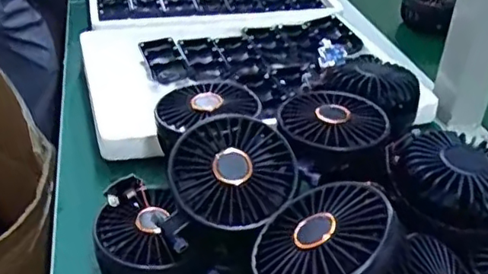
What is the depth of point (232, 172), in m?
0.389
